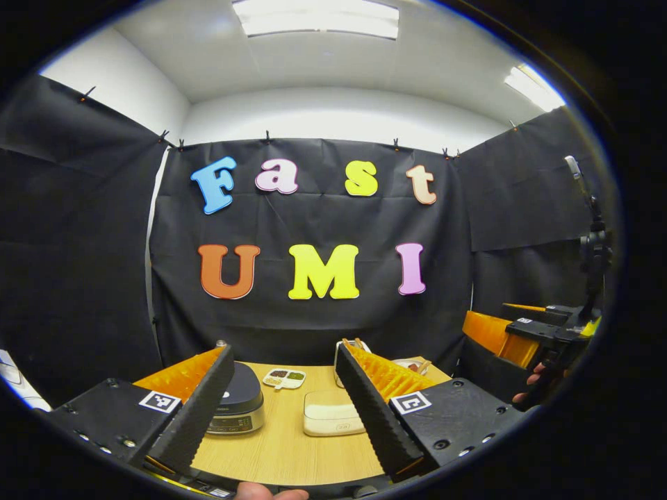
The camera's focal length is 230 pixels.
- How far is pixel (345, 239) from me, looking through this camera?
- 104.4 centimeters
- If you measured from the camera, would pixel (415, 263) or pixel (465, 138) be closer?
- pixel (415, 263)
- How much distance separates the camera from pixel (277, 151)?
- 106.6 centimeters
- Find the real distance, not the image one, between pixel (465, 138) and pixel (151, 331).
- 252.8 centimeters
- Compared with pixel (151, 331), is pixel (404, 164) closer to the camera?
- no
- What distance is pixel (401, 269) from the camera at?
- 101.6 centimeters
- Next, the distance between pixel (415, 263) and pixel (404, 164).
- 61.1 centimeters
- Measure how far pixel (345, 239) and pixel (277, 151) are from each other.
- 65.1 centimeters
